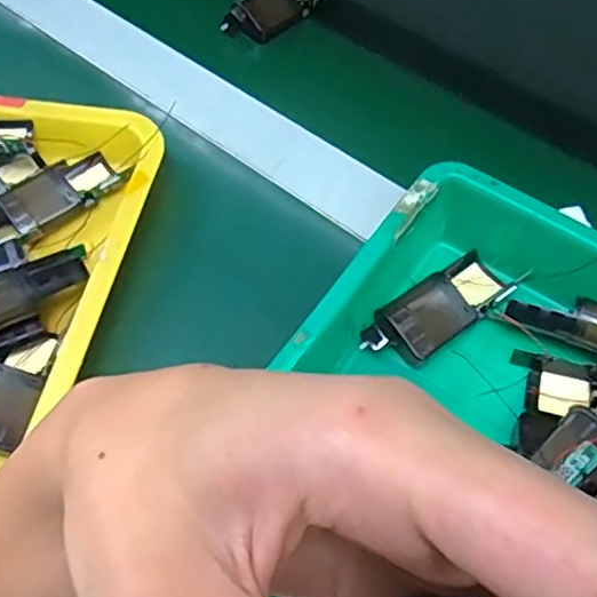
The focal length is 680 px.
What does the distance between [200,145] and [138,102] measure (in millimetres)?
68

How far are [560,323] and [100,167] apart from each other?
0.31m

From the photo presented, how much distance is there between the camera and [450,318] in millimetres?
372

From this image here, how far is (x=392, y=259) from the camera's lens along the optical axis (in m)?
0.37

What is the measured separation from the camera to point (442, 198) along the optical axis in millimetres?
374

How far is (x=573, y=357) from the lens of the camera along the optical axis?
363mm

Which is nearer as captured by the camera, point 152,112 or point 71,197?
point 71,197

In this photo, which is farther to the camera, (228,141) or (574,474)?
(228,141)

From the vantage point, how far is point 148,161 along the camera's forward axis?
0.43 metres

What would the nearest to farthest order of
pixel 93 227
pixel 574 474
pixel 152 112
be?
pixel 574 474, pixel 93 227, pixel 152 112

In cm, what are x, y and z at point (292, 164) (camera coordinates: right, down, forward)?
(-0.4, -9.3, 46.7)

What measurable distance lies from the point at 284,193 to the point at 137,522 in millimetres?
351

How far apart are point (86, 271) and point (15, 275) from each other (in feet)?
0.13

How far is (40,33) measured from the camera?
22.13 inches

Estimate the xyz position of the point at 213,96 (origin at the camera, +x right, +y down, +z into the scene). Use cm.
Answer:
(-6.3, -15.0, 50.3)

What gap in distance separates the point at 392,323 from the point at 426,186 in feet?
0.25

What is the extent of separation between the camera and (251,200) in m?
0.45

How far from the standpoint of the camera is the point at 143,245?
44.3cm

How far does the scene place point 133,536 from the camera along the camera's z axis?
0.401 feet

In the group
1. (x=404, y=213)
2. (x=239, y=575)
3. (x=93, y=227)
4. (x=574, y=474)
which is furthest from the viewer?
(x=93, y=227)

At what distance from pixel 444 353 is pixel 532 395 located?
5.1 centimetres

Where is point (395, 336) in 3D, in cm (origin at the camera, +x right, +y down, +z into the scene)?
(5.3, 2.1, 37.2)
